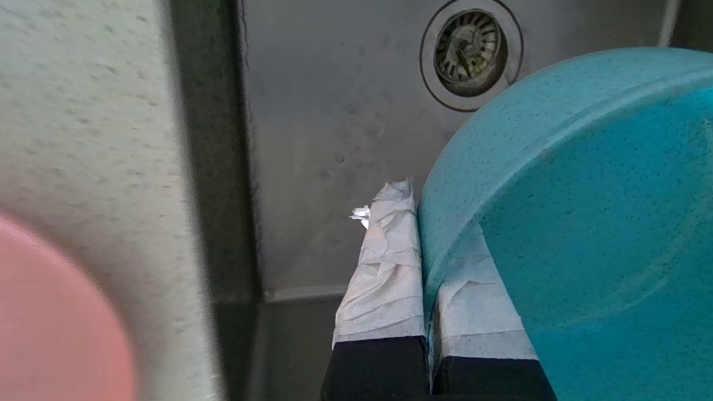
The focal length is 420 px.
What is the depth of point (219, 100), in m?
0.318
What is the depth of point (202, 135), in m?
0.253
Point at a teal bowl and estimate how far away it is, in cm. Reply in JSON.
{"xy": [608, 237], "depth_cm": 17.5}
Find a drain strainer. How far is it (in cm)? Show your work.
Position in the image: (469, 45)
Opposite edges: (454, 15), (485, 91)
Apparent size = sqrt((485 - 454)^2 + (91 - 15)^2) = 82 px
True size: about 8.8 cm
Depth = focal length * true size / apparent size = 420 * 8.8 / 82 = 45.1 cm
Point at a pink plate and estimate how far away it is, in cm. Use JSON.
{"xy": [23, 314], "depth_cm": 21.1}
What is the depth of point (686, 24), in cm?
46.5
